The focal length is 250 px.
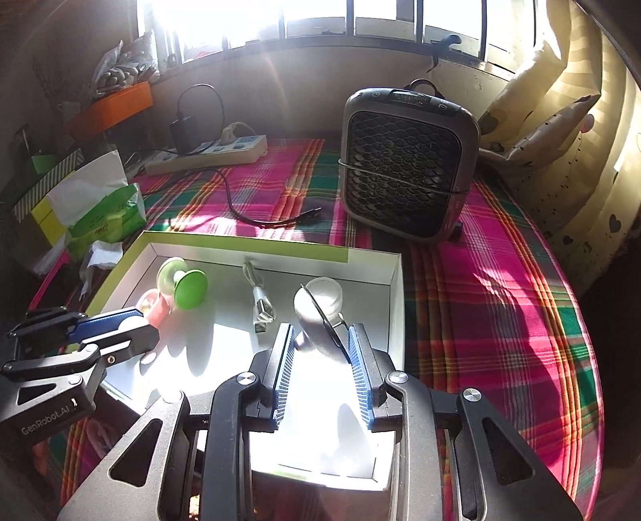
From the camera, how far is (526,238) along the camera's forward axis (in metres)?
0.232

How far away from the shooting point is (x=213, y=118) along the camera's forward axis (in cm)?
46.9

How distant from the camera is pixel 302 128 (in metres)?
0.473

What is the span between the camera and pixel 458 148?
14.1 cm

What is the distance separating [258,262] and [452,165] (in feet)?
0.564

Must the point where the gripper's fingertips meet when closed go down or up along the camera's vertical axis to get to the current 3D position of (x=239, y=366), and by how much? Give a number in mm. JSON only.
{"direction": "down", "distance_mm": 29}

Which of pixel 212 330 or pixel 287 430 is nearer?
pixel 287 430

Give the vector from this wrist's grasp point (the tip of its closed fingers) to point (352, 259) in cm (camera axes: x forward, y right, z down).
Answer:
(4.8, 2.3, -4.3)

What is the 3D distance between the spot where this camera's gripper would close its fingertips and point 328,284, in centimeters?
5.0

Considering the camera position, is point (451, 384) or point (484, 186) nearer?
point (451, 384)

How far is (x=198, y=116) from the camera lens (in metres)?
0.462

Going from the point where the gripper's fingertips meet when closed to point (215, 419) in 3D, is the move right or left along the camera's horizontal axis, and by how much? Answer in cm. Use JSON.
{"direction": "left", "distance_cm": 3.1}

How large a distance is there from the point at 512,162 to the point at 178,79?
73.0 cm

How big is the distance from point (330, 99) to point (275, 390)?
52.1 centimetres

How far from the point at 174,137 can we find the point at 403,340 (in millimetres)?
481

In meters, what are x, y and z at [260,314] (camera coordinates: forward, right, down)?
(0.167, -0.040, 0.032)

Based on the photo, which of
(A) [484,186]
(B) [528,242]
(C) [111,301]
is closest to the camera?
(C) [111,301]

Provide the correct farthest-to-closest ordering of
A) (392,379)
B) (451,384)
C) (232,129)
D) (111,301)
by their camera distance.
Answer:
(232,129) → (111,301) → (451,384) → (392,379)

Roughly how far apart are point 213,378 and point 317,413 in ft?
0.237

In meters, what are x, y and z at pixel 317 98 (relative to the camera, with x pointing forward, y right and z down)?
(0.422, -0.001, -0.351)

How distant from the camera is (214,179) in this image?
336 mm

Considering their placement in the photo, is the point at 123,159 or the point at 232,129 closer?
the point at 232,129

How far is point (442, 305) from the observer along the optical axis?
0.583 ft

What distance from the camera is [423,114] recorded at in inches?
5.51

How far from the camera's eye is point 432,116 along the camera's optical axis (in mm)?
137

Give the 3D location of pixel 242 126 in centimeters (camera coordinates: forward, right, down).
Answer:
(40.7, -14.8, -27.6)

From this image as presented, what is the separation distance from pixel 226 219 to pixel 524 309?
12.50 inches
